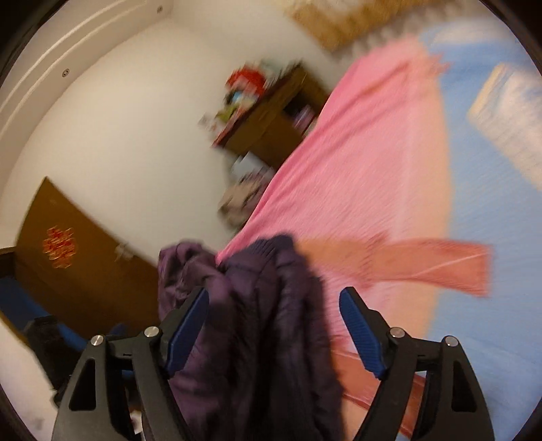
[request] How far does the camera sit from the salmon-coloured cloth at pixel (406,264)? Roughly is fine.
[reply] It's roughly 14 centimetres from the lens.
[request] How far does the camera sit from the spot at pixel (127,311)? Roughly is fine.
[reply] It's roughly 120 centimetres from the lens.
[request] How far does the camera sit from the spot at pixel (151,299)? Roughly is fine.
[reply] It's roughly 132 centimetres from the lens.
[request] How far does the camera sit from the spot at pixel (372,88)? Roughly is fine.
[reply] It's roughly 38 centimetres from the lens.
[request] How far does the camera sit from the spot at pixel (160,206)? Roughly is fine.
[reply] It's roughly 150 centimetres from the lens.
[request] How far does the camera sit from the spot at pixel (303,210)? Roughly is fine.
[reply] It's roughly 29 centimetres from the lens.
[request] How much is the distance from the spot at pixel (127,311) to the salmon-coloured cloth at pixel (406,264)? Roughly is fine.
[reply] Estimated: 169 centimetres.
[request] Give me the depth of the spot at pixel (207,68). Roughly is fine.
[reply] Approximately 161 centimetres.
